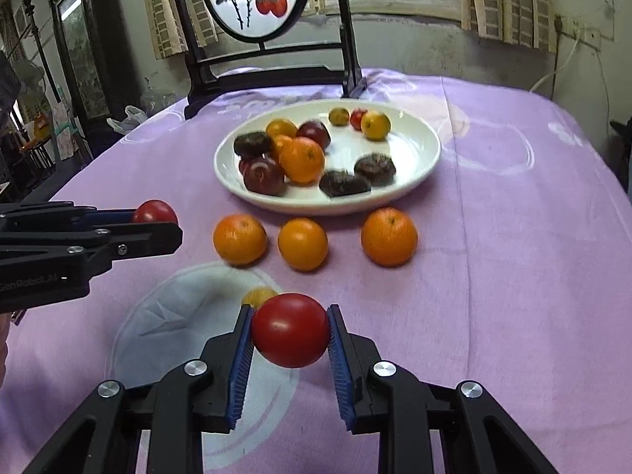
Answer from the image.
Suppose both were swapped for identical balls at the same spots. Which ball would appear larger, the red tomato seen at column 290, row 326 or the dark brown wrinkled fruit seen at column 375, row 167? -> the red tomato
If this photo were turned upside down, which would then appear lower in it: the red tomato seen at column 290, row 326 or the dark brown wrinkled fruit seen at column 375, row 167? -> the dark brown wrinkled fruit
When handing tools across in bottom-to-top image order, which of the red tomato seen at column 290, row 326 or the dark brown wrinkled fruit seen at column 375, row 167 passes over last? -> the dark brown wrinkled fruit
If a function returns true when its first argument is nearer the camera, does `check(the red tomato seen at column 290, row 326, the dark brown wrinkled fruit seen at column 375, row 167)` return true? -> yes
